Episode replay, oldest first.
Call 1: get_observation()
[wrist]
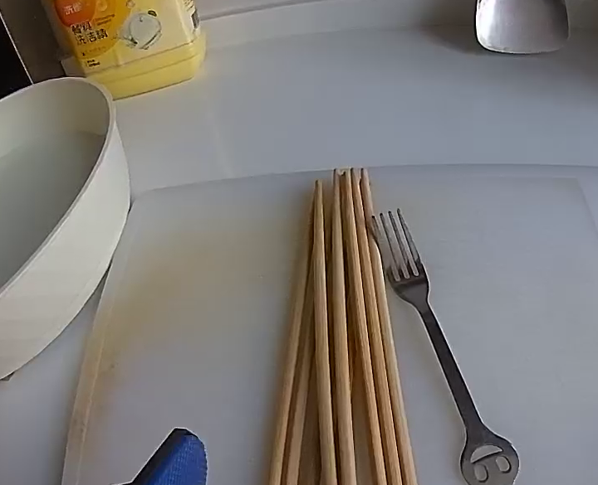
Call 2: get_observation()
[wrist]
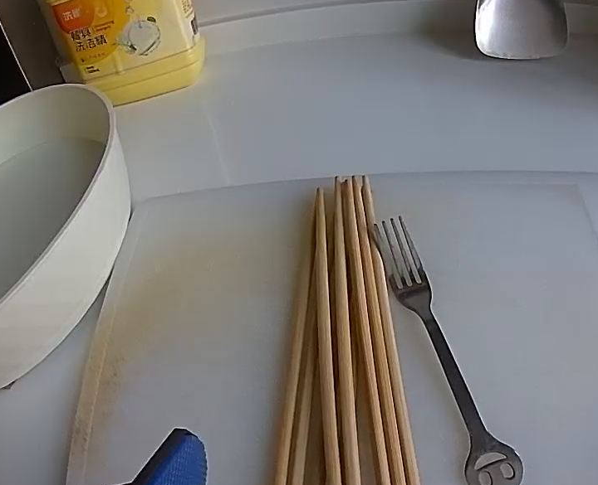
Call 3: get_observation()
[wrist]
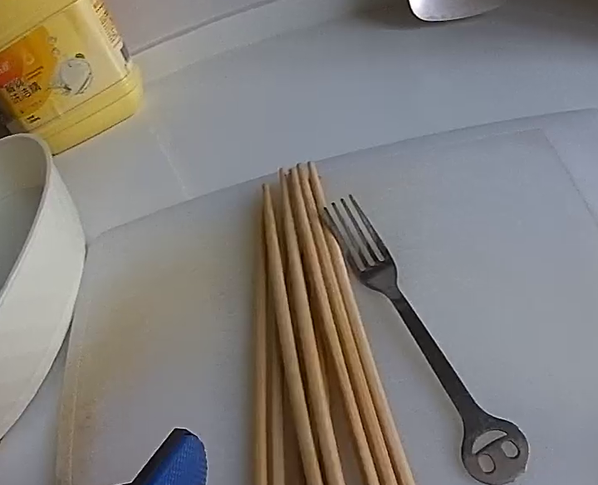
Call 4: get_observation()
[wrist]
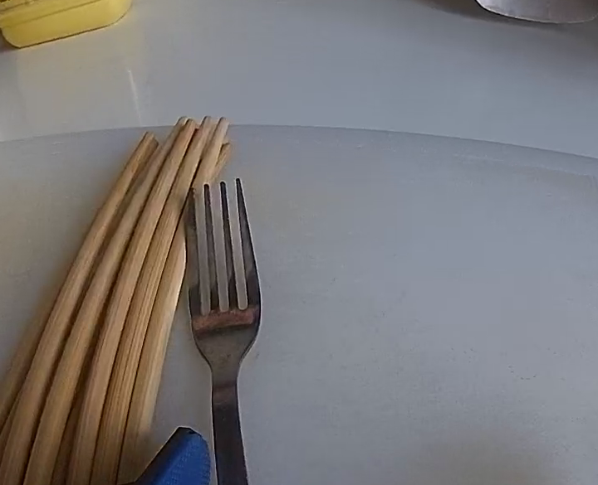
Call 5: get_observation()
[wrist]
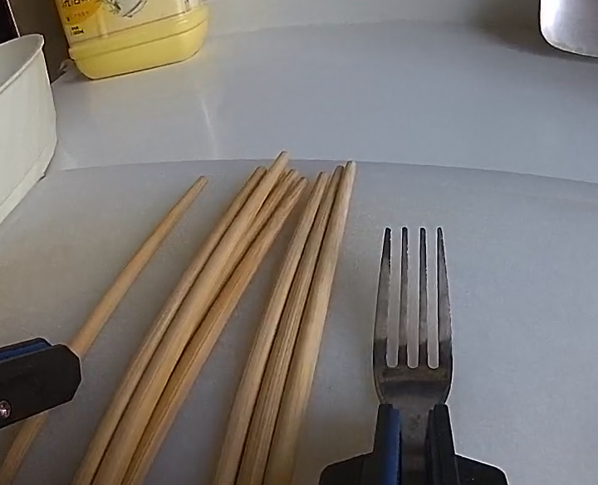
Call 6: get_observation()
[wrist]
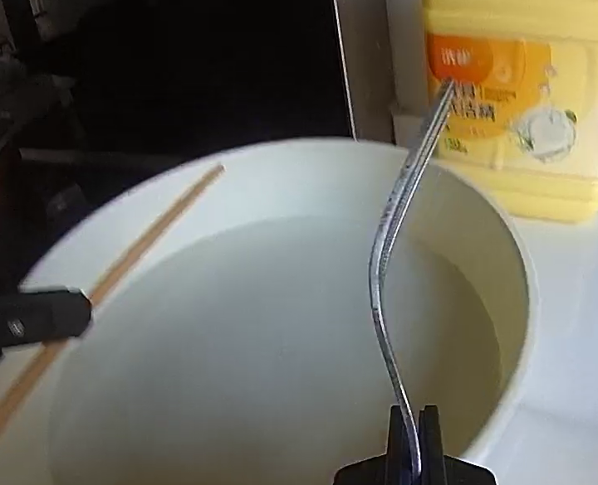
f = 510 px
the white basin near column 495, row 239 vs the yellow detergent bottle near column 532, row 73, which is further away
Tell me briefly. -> The yellow detergent bottle sits farther back.
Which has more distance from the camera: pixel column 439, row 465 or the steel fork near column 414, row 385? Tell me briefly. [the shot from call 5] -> My answer is the steel fork near column 414, row 385.
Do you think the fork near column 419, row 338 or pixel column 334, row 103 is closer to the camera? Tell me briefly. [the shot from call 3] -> Pretty sure it's the fork near column 419, row 338.
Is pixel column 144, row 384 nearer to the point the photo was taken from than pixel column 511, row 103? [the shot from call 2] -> yes
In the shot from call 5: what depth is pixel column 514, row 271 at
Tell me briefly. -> 161 millimeters from the camera.
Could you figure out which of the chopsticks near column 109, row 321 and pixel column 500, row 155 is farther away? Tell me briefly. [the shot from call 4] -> That would be pixel column 500, row 155.
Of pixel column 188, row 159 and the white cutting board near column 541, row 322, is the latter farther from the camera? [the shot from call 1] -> no
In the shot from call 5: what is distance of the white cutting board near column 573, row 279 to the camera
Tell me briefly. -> Estimated at 153 millimeters.
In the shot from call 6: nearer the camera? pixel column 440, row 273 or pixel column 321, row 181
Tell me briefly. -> Looks like pixel column 440, row 273.
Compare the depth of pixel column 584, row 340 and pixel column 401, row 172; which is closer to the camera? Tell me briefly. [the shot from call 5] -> Pixel column 584, row 340 is nearer the lens.
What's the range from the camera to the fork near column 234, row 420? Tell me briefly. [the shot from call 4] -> That's 127 millimeters.
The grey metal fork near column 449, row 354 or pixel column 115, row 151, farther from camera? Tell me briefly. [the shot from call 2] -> Pixel column 115, row 151 sits farther back.
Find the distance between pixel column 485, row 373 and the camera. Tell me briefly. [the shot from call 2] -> The camera is 252 millimeters from pixel column 485, row 373.
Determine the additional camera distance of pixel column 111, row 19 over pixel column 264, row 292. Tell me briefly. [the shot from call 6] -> Looks like 178 millimeters.
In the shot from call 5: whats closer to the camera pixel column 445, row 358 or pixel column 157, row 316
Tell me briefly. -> Pixel column 445, row 358 sits closer.
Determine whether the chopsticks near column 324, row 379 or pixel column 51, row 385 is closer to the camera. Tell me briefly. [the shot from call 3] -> The chopsticks near column 324, row 379, I think.
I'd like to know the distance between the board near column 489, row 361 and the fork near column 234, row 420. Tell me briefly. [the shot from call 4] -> It comes to 72 millimeters.
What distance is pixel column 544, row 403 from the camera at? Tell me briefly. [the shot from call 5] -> Estimated at 123 millimeters.
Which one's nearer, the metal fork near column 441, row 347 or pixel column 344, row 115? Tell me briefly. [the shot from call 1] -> The metal fork near column 441, row 347 is in front.
